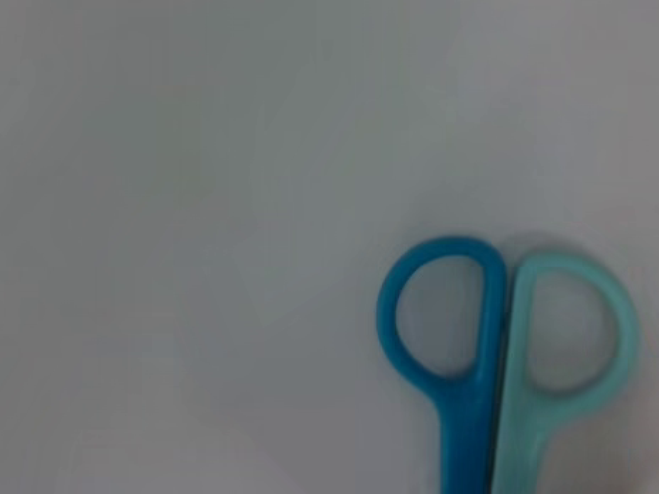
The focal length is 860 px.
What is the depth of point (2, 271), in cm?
21.7
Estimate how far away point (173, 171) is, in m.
0.21
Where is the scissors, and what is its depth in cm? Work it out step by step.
Pixel: (496, 393)
Opposite edges: (392, 365), (632, 365)
Apparent size = 632 - 392 = 240 px
Physical size ~ 4.9 cm
Depth = focal length * physical size / apparent size = 860 * 4.9 / 240 = 17.6 cm
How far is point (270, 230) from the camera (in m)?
0.20
